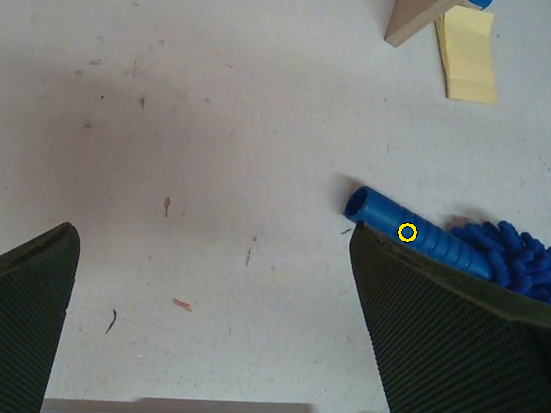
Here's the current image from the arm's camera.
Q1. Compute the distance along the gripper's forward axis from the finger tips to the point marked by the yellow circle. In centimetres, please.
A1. Roughly 7 cm.

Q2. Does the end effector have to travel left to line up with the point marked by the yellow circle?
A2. Nope

